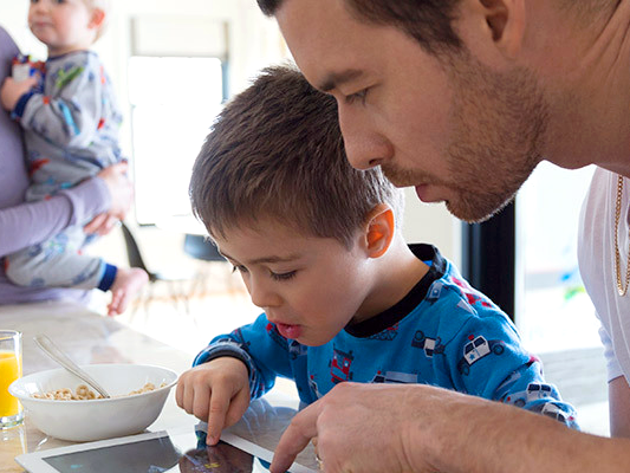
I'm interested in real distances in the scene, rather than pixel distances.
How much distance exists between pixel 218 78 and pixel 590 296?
7.71 metres

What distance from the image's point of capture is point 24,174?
2.12 metres

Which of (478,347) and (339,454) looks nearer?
(339,454)

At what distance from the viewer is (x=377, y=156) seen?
96cm

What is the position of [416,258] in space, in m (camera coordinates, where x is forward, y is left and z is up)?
(1.34, -0.14, -0.03)

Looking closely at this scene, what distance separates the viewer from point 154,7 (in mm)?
8191

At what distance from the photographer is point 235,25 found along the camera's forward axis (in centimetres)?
864

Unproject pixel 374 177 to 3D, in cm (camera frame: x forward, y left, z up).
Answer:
(130, -8, 8)

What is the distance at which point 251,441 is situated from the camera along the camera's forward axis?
1163mm

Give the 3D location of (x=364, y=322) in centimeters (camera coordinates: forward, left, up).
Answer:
(128, -6, -11)

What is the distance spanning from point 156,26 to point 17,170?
6383mm

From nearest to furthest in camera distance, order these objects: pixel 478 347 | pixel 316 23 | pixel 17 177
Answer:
pixel 316 23 < pixel 478 347 < pixel 17 177

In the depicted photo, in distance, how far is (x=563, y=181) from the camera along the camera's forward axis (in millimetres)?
3575

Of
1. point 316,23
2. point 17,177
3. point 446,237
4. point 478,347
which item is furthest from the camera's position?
point 446,237

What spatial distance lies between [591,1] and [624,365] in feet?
1.47

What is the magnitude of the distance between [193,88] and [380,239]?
7484 mm

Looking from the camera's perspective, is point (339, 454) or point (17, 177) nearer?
point (339, 454)

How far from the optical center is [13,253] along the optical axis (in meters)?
2.11

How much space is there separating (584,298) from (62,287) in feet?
7.05

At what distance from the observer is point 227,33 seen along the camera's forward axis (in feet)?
28.3

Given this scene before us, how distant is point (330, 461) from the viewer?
0.91m

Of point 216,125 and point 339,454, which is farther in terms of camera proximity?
point 216,125

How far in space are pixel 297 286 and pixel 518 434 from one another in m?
0.52
